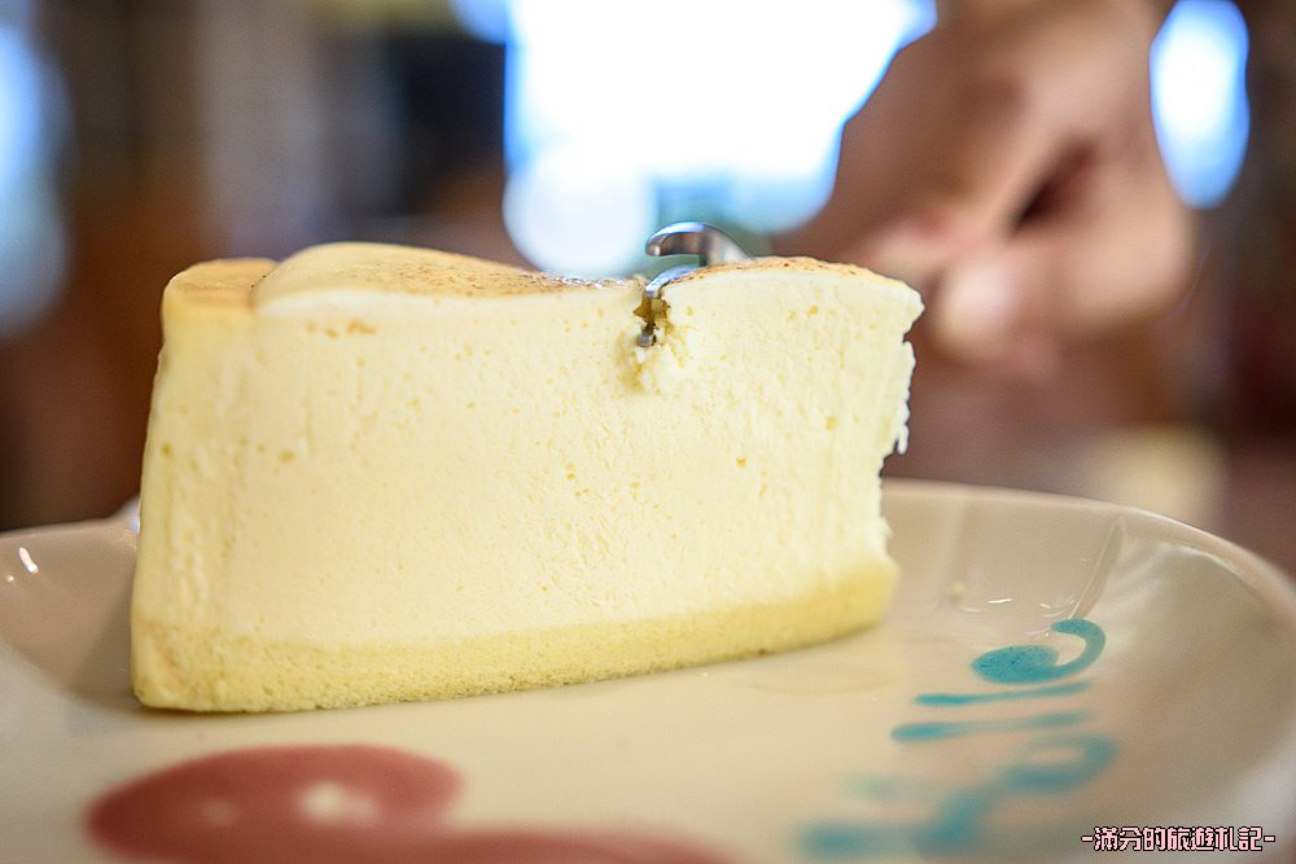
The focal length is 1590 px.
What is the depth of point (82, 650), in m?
0.191
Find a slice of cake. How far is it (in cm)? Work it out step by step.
Position in the image: (508, 477)
Edges: (145, 509), (903, 432)
Size in the image = √((903 − 145)² + (509 − 432)²) = 762 px
Actual size ≈ 9.0 cm
Distance from the camera = focal length × actual size ÷ size in the image = 1590 × 9.0 ÷ 762 = 18.8 cm
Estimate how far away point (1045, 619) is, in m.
0.199
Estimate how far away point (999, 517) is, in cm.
21.7
